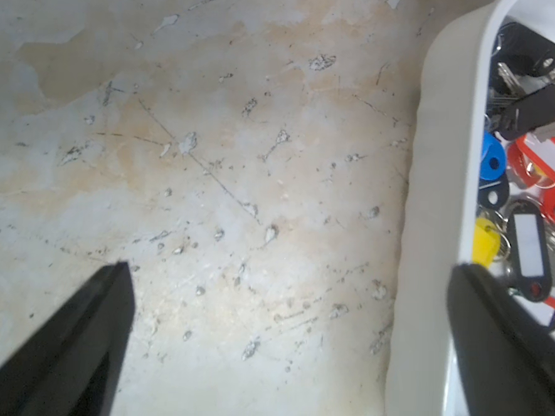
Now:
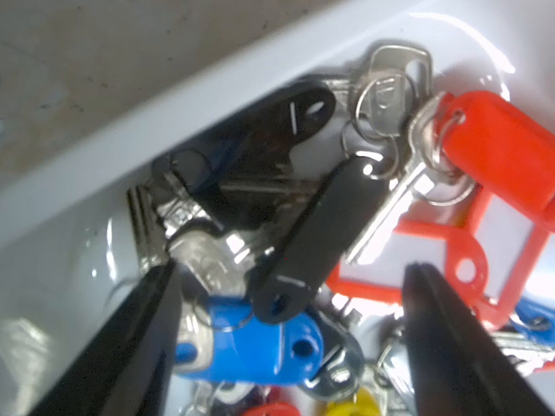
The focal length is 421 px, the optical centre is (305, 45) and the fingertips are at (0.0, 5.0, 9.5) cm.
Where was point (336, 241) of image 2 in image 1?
[537, 112]
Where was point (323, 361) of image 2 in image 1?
[495, 174]
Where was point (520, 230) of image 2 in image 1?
out of view
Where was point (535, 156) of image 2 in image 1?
out of view
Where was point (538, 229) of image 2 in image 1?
out of view
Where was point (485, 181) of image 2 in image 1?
out of view
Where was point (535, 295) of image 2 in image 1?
out of view
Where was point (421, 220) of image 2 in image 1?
out of view
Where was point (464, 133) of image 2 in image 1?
out of view
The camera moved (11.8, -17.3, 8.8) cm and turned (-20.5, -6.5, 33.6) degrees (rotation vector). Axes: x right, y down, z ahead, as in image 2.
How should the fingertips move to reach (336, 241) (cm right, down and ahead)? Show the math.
Match in image 1: (537, 112)
Lens distortion: small
Without the rotation = (537, 112) rotated by (20.5, 6.5, -33.6) degrees = (572, -210)
Shift in y = -210 − 241 = -451 px
Pixels from centre = -210 − 45 = -255 px
Depth = (focal length × move down − pixels from centre × move ahead) ÷ shift = (421 × (-17.3) − (-255) × 8.8) ÷ (-451) = (-7283.3 − (-2244)) ÷ (-451) = -5039.3 ÷ (-451) = 11.2 cm
Right of the camera ≈ 0.8 cm
Down from the camera ≈ 4.9 cm
From the fingertips = (right, down, depth) − fingertips = (0.8, 4.9, 11.2) − (0.0, 5.0, 9.5) = (0.8, -0.1, 1.7) cm
Between the fingers? no
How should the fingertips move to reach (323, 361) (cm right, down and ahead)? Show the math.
Match in image 1: (495, 174)
Lens distortion: small
Without the rotation = (495, 174) rotated by (20.5, 6.5, -33.6) degrees = (553, -118)
Shift in y = -118 − 361 = -479 px
Pixels from centre = -118 − 45 = -163 px
Depth = (focal length × move down − pixels from centre × move ahead) ÷ shift = (421 × (-17.3) − (-163) × 8.8) ÷ (-479) = (-7283.3 − (-1434.4)) ÷ (-479) = -5848.9 ÷ (-479) = 12.2 cm
Right of the camera ≈ 0.5 cm
Down from the camera ≈ 8.6 cm
From the fingertips = (right, down, depth) − fingertips = (0.5, 8.6, 12.2) − (0.0, 5.0, 9.5) = (0.5, 3.6, 2.7) cm
Between the fingers? no
